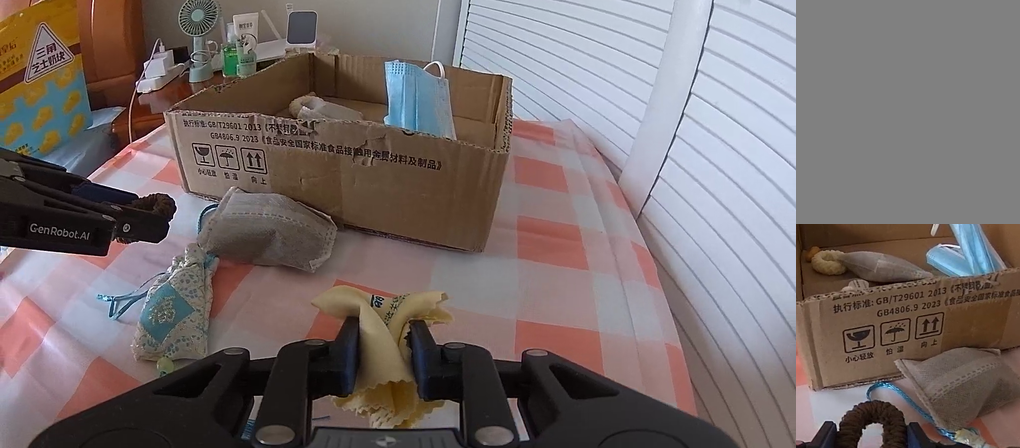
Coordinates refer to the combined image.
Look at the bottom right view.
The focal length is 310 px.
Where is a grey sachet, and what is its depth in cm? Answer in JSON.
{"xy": [883, 268], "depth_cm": 27.2}
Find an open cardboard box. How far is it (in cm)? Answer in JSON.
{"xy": [959, 325], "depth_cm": 21.3}
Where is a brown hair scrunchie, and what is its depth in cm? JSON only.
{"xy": [872, 409], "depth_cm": 15.2}
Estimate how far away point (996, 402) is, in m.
0.201
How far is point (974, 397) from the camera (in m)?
0.191
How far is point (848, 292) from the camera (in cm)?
17.5
